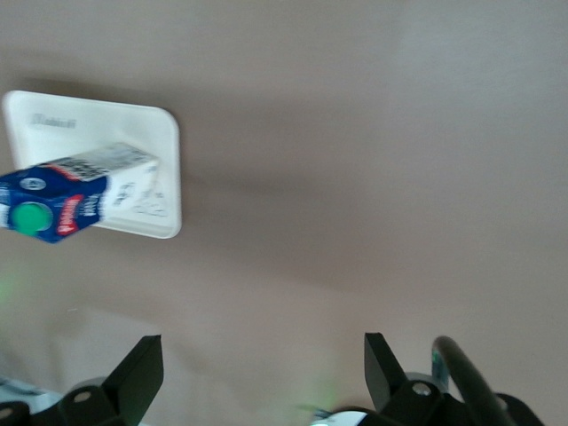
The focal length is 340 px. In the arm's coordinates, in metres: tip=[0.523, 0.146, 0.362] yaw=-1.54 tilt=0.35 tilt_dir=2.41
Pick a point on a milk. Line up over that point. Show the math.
Milk: pixel (70, 191)
Where the gripper would land: (338, 167)
Error right in the picture ≈ -0.288 m
Error up in the picture ≈ 0.001 m
Picture right, in the arm's axes = (cos(yaw), sin(yaw)) = (cos(-1.54), sin(-1.54)) = (0.031, -1.000)
Picture up, in the arm's axes = (-sin(yaw), cos(yaw)) = (1.000, 0.031)
Move = error right × picture right + error up × picture up = -0.288 × (0.031, -1.000) + 0.001 × (1.000, 0.031) = (-0.008, 0.288) m
New position = tip + move = (0.523, 0.146) + (-0.008, 0.288) = (0.515, 0.434) m
Length of the move = √((-0.008)² + 0.288²) = 0.288 m
Lined up to begin with (within 0.02 m)? 0.288 ≥ 0.02, so no
